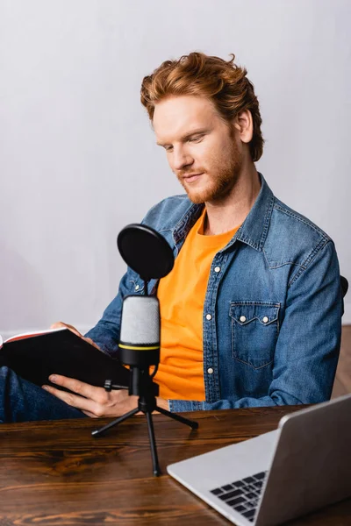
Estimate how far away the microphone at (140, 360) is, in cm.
178.6
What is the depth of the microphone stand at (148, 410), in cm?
183.4
